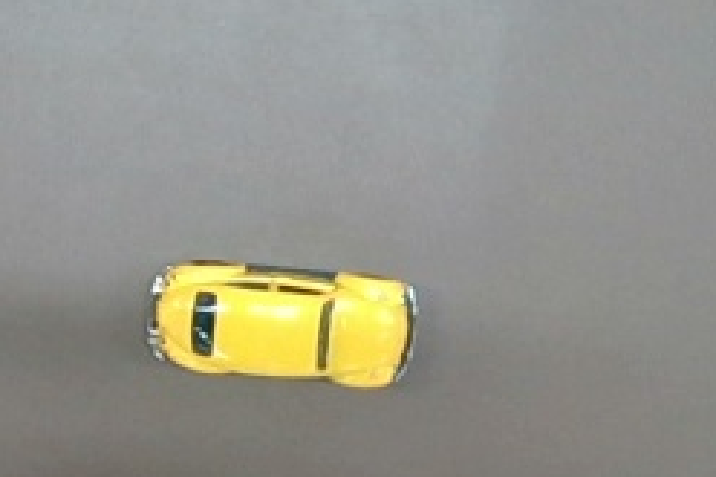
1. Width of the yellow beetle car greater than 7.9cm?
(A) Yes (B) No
(B) No
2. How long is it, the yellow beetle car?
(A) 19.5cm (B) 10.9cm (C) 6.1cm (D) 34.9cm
(B) 10.9cm
